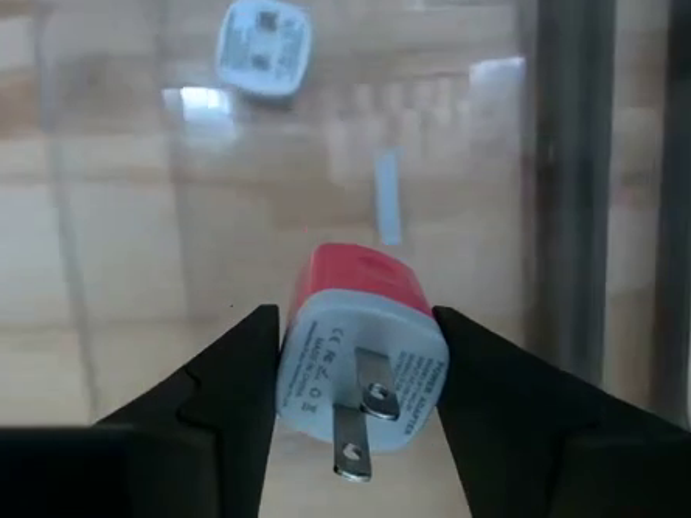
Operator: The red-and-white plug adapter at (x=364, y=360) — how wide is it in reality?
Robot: 2.9 centimeters
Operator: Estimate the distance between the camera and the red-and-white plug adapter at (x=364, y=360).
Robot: 8.7 centimeters
